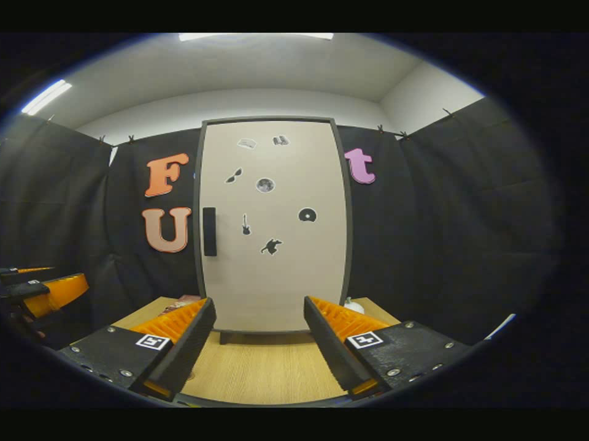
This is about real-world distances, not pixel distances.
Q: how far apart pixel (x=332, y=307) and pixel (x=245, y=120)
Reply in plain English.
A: I'd say 51cm.
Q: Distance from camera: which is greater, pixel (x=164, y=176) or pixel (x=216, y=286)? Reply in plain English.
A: It's pixel (x=164, y=176).
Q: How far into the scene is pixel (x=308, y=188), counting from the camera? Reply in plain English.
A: Pixel (x=308, y=188) sits about 44cm away.
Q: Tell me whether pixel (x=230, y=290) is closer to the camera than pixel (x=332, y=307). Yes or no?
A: No
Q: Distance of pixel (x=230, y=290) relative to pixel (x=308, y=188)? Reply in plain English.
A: Somewhere around 32cm.
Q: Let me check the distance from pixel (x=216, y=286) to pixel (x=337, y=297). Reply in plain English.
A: Close to 29cm.
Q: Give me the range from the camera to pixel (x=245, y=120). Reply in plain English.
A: 44cm, roughly.
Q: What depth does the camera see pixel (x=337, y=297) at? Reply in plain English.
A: The depth is 44cm.
